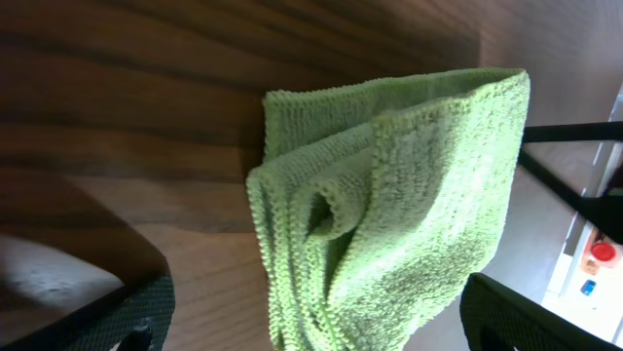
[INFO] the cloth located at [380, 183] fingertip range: 3.8 cm.
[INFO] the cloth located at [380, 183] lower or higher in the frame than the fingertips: Higher.
